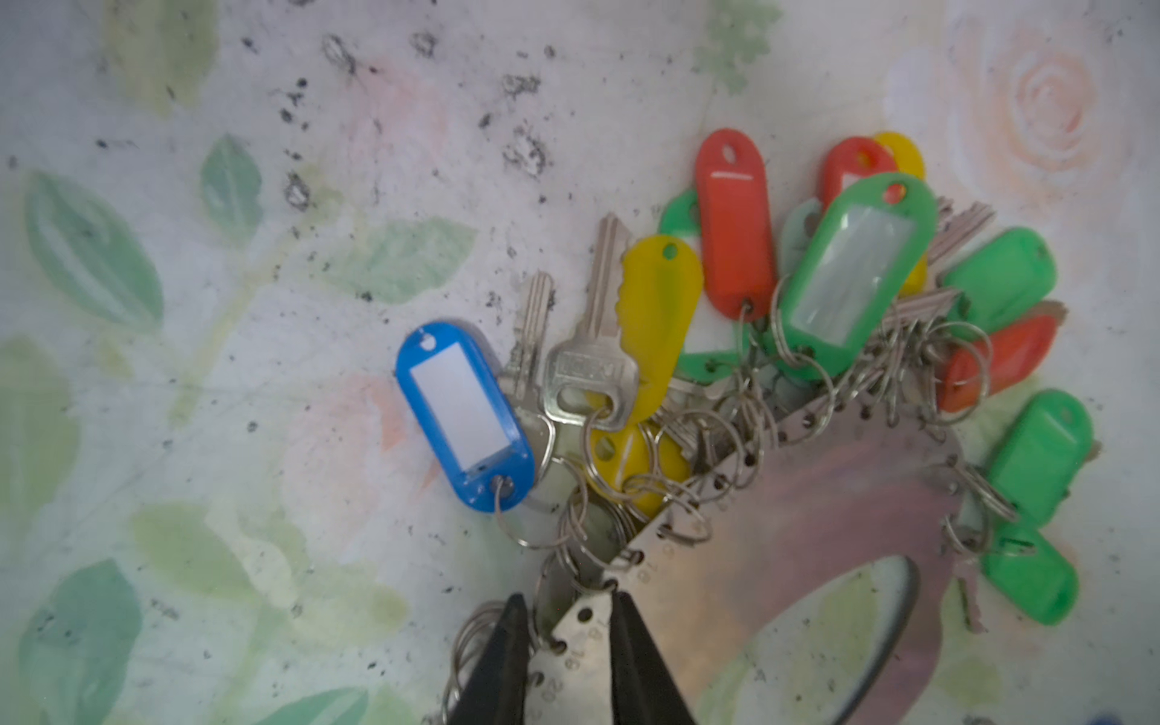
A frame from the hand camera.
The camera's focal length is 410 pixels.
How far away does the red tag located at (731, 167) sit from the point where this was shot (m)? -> About 0.110 metres.
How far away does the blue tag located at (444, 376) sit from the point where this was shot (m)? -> About 0.103 metres.
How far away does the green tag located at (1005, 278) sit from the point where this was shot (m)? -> About 0.128 metres.
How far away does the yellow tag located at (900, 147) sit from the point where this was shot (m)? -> About 0.118 metres.
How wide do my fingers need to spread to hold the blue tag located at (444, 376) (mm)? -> About 22 millimetres.
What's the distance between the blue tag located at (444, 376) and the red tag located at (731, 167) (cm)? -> About 9.2 centimetres.
